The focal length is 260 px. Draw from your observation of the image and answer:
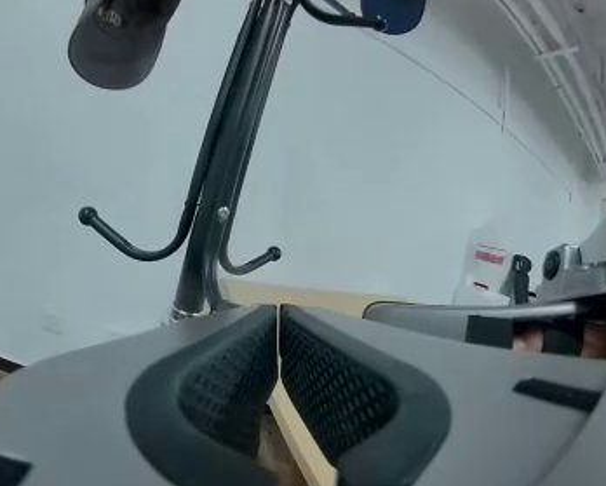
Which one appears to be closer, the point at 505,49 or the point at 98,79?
the point at 98,79

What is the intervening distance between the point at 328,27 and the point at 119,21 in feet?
4.089

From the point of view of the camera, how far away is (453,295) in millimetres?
1918

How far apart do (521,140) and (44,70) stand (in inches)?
138.60

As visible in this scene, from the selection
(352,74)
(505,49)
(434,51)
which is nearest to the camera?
(352,74)

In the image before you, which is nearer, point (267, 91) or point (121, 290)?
point (267, 91)

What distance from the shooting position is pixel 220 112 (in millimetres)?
242

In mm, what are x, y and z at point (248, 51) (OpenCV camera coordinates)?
(-58, -206, 231)

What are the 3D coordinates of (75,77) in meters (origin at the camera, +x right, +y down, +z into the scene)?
(-0.924, -0.621, 0.694)

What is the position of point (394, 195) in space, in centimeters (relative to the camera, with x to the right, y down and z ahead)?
(52.8, -25.6, 146.7)

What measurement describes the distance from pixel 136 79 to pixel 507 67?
300.7 centimetres

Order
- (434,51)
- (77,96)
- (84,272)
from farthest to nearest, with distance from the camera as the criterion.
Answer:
(434,51)
(84,272)
(77,96)

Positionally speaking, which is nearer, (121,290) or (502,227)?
(121,290)

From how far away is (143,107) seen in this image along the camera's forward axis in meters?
0.848

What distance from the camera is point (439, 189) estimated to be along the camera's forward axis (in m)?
1.619

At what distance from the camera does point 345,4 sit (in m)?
1.076

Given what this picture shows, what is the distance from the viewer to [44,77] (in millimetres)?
634

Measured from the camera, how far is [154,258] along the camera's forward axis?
26.8 cm

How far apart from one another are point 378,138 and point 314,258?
737mm

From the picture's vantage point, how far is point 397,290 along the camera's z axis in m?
1.640

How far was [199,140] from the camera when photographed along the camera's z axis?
3.209ft

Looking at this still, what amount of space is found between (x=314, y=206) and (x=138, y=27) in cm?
107.3

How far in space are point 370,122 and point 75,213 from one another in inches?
57.97
